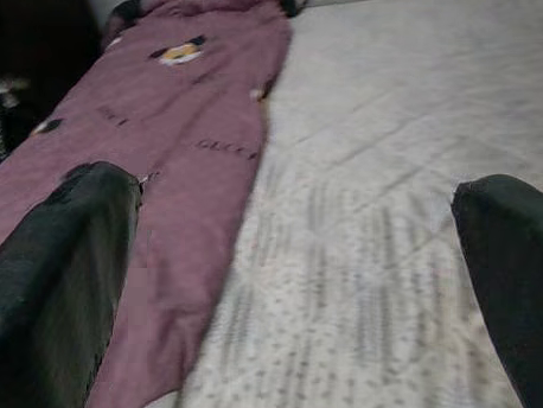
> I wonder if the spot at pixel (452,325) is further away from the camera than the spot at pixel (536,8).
no
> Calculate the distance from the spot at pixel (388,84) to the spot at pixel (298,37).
approx. 34 cm
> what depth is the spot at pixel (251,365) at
approx. 48 cm
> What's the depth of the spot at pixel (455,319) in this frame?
approx. 49 cm
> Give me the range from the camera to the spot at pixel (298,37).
approx. 111 cm
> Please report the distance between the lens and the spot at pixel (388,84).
approx. 87 cm
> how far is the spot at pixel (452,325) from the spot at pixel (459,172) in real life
approx. 24 cm
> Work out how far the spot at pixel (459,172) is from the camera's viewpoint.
approx. 65 cm
